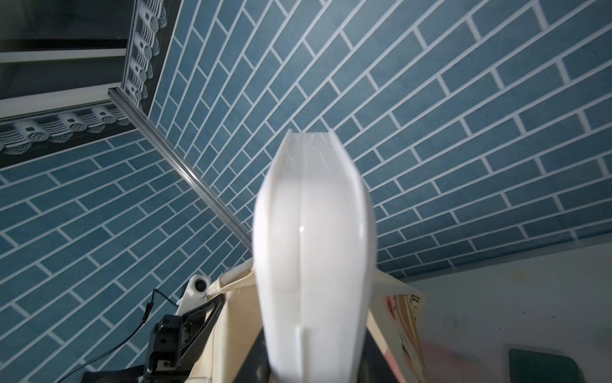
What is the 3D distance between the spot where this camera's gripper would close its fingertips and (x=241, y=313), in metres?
0.242

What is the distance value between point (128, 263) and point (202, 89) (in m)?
0.478

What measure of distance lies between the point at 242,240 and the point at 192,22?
0.615m

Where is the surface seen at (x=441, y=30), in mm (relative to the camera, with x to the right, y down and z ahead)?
(213, -250, 344)

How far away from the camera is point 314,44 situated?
43.0 centimetres

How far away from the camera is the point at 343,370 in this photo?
6.6 centimetres

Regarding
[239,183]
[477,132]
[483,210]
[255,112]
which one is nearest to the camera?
[477,132]

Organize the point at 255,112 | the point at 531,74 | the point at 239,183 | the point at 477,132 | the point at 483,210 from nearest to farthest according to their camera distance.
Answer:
1. the point at 531,74
2. the point at 477,132
3. the point at 483,210
4. the point at 255,112
5. the point at 239,183

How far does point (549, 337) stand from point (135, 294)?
0.848 metres

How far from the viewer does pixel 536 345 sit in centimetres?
32.7

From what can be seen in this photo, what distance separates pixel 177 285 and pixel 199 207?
0.243m

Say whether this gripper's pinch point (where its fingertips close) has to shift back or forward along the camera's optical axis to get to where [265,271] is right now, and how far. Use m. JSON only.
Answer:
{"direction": "back", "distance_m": 0.036}

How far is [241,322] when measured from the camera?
0.964ft

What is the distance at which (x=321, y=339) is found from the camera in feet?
0.202

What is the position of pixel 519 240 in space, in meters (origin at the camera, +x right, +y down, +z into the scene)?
(0.446, 0.084, 0.452)

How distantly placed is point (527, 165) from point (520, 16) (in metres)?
0.218

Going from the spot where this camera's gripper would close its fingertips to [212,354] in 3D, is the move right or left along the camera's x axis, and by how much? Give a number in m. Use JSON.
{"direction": "left", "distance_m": 0.129}

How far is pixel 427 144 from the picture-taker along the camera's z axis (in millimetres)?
443

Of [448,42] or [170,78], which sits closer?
[448,42]

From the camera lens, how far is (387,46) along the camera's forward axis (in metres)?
0.390

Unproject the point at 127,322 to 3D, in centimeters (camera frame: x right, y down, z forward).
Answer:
(-44.4, 28.4, 52.6)

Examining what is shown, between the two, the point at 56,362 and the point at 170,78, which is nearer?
the point at 56,362

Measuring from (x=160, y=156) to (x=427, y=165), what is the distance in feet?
2.664

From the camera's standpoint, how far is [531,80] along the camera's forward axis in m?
0.323

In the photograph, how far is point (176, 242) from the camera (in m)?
0.667

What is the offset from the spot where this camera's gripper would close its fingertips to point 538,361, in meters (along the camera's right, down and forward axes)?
(0.337, 0.172, 0.218)

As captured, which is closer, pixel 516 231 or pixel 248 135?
pixel 516 231
